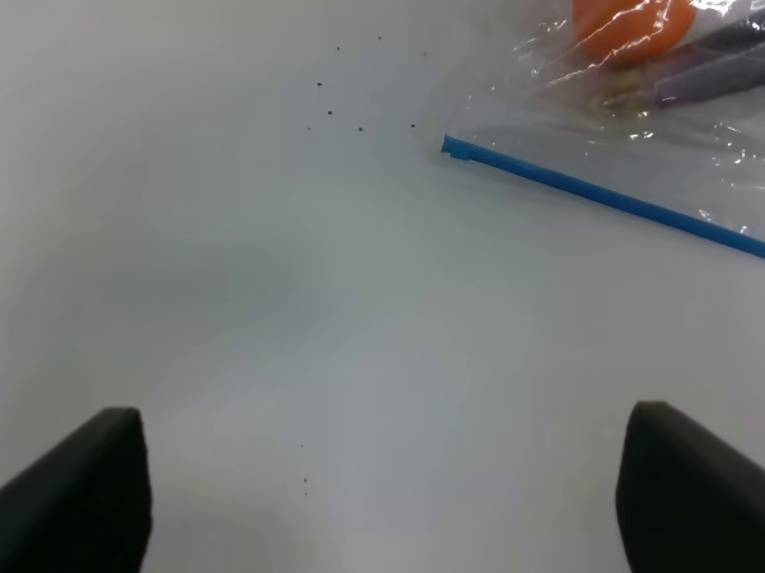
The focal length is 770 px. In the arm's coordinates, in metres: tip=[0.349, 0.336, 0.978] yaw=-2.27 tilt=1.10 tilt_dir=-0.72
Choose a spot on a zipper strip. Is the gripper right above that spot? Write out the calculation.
Zipper strip: pixel (587, 190)
Where the gripper would land: below the picture
Error right in the picture: about 0.146 m
Error up in the picture: about 0.288 m
Picture right, in the arm's axes = (cos(yaw), sin(yaw)) = (cos(-2.27), sin(-2.27)) = (-0.644, -0.765)
Picture up, in the arm's axes = (-sin(yaw), cos(yaw)) = (0.765, -0.644)
Move = error right * picture right + error up * picture up = 0.146 * (-0.644, -0.765) + 0.288 * (0.765, -0.644) = (0.126, -0.297) m
Goal = tip + move = (0.349, 0.336) + (0.126, -0.297) = (0.475, 0.039) m
Length of the move = sqrt(0.126^2 + (-0.297)^2) = 0.323 m
Lined up (within 0.02 m)? 0.323 >= 0.02, so no
